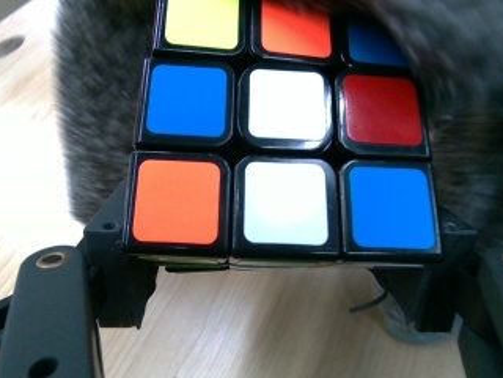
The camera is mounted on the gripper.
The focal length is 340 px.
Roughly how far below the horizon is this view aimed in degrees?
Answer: Approximately 52°
